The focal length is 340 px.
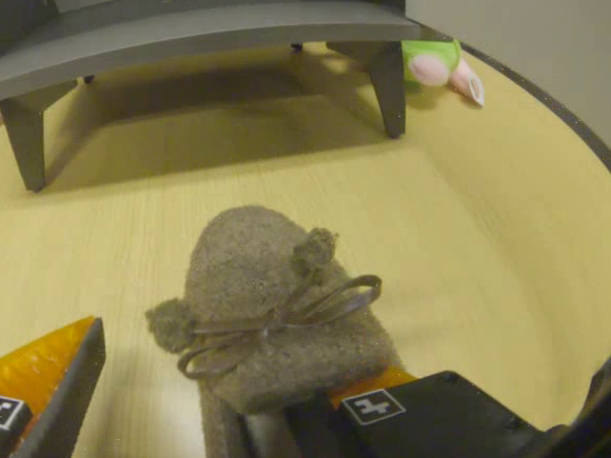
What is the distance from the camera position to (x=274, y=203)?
0.815 ft

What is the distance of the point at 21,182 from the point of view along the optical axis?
9.27 inches

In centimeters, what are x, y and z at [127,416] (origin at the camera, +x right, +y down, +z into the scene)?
(-7.4, 11.4, 13.0)

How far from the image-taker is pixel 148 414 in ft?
0.437

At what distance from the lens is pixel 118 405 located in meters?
0.132

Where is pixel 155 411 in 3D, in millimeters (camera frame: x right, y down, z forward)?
(-62, 108, 135)

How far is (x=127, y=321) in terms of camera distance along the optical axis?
6.62 inches

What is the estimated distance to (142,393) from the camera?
14.1 centimetres

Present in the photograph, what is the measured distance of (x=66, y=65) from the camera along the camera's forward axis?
135 millimetres

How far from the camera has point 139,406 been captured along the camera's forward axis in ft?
0.443

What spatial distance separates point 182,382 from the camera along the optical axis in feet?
0.490
